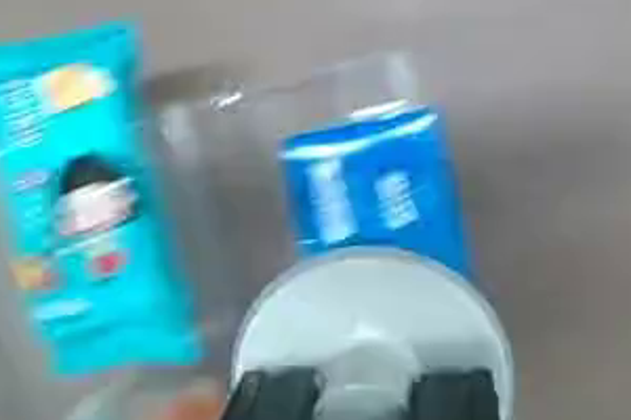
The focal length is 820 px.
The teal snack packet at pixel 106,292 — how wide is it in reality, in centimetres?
Maybe 5.1 cm.
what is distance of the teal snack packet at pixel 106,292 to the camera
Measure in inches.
11.0 in.
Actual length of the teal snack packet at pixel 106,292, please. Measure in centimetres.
Around 11.9 cm long.
